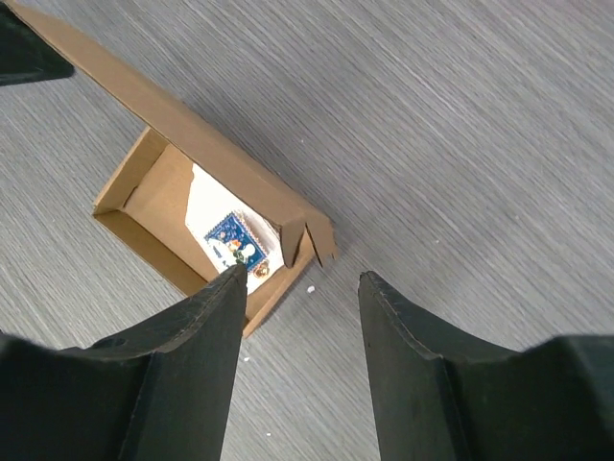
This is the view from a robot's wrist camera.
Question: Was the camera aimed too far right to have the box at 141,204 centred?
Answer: Yes.

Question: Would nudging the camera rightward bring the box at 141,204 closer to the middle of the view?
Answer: No.

